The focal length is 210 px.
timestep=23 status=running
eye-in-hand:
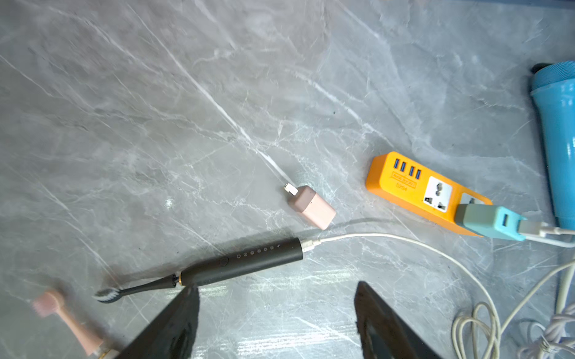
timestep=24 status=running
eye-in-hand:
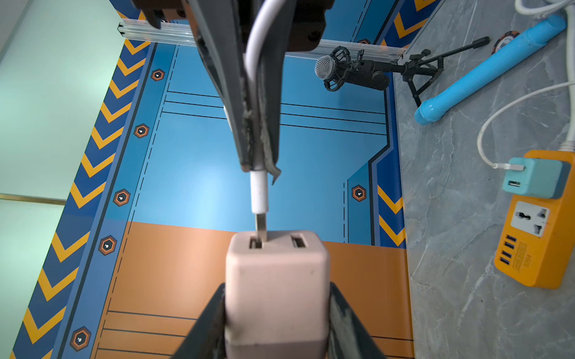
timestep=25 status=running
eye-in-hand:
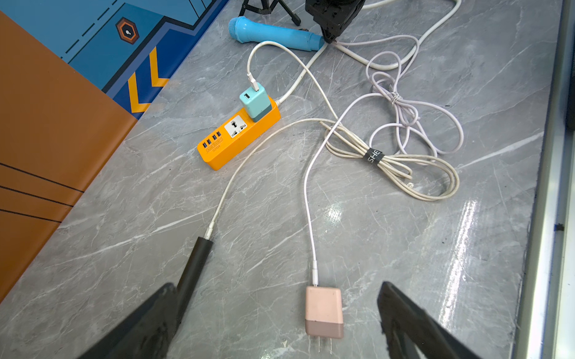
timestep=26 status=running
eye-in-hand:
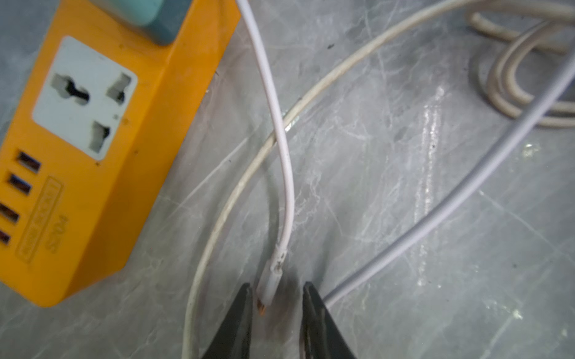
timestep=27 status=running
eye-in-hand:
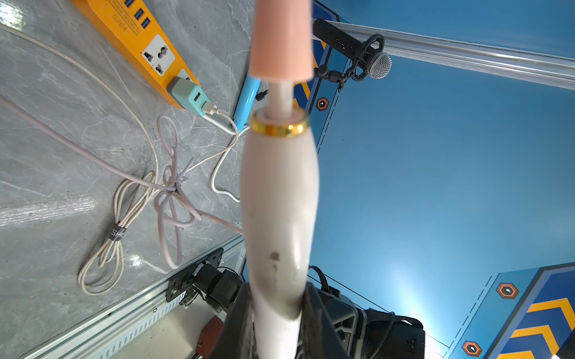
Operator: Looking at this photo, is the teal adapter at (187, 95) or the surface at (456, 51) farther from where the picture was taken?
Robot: The surface at (456, 51)
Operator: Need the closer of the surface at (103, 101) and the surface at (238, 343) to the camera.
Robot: The surface at (238, 343)
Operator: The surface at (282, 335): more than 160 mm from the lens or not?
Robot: No
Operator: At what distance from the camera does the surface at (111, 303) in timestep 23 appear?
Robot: 219 mm
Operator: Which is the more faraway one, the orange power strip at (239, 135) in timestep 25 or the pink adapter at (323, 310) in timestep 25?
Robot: The orange power strip
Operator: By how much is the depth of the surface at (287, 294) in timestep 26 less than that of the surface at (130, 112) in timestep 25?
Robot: 394 mm
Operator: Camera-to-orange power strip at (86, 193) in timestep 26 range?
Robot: 76 mm
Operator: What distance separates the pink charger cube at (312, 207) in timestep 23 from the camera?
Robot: 226 mm
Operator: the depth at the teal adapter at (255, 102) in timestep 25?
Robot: 324 mm
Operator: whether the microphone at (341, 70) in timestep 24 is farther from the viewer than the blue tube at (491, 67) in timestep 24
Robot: Yes
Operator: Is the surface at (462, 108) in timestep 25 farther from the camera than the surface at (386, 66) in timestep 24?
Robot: No
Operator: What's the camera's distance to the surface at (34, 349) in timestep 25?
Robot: 322 mm
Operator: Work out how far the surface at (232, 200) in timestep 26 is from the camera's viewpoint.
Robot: 101 mm
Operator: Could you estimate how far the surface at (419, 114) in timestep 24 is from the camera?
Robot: 478 mm
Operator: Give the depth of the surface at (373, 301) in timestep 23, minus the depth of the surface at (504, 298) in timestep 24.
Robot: -238 mm
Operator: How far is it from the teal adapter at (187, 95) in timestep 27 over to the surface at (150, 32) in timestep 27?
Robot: 74 mm
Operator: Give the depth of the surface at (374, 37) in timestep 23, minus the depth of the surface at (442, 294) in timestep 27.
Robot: -345 mm
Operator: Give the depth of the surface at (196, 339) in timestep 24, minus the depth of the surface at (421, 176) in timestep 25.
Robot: -230 mm
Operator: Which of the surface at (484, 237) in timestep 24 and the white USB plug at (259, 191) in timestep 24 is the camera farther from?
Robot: The surface at (484, 237) in timestep 24
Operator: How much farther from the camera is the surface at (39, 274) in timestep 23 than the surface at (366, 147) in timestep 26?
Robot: 109 mm
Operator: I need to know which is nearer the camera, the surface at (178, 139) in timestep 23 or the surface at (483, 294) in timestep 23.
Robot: The surface at (178, 139) in timestep 23
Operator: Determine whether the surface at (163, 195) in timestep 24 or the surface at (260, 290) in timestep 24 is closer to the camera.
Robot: The surface at (260, 290) in timestep 24
